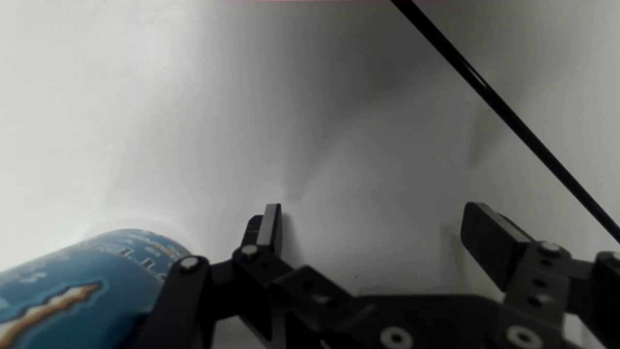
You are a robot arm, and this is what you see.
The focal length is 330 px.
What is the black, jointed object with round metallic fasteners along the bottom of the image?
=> It is a gripper, most likely the one to which the camera is attached.
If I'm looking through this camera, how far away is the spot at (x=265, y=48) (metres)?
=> about 0.168 m
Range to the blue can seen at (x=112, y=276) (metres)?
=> about 0.116 m
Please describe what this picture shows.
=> A dark gripper with two open jaws is positioned over a plain, pale surface, with a blue, rounded object bearing printed markings at the lower left and a thin black rod or cable crossing the upper right.
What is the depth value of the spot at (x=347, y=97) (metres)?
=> about 0.174 m
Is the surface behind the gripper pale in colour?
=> Yes, the surface is a pale white or grey.
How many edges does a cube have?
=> Twelve edges
